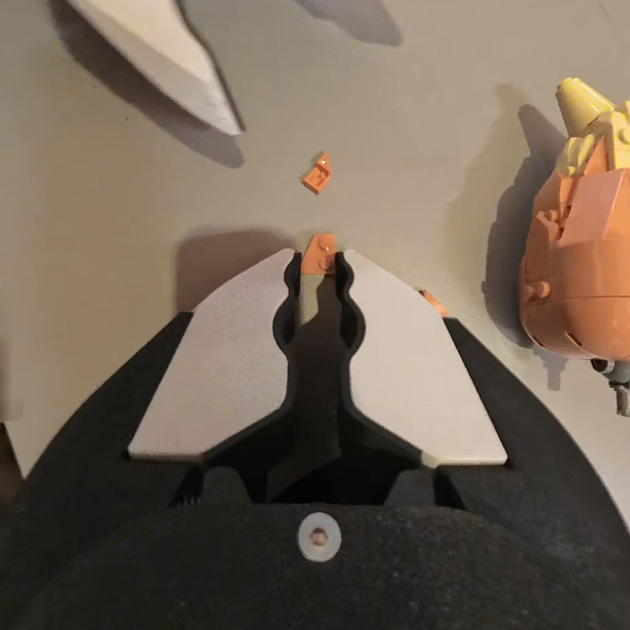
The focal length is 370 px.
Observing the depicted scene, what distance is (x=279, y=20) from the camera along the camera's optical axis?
0.149 meters

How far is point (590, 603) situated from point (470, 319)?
0.350ft

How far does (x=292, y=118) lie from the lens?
14.8cm

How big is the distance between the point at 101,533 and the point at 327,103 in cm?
15.6

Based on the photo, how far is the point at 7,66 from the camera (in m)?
0.150

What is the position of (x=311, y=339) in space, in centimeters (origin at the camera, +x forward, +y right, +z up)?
(14.7, -0.1, -0.8)

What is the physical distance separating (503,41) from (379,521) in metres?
0.188

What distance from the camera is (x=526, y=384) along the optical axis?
0.477ft

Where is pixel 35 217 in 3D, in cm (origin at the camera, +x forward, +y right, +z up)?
(14.9, -11.4, 4.1)

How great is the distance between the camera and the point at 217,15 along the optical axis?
149 millimetres

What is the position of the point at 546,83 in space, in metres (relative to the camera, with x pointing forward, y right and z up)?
(0.146, 0.099, 0.099)

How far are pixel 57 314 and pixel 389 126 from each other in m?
0.154

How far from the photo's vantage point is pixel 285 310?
103mm

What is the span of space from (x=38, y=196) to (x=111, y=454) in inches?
5.31

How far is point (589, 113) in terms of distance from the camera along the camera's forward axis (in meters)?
0.119

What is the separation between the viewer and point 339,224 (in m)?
0.147

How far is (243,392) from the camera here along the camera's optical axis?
0.251 feet
